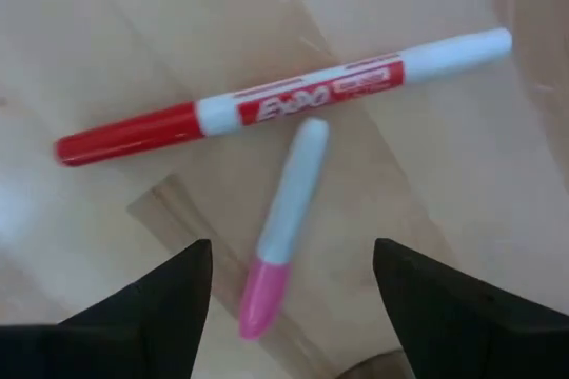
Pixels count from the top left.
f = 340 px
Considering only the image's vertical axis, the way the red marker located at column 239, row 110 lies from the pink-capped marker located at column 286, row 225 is up.
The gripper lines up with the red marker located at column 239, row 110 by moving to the left.
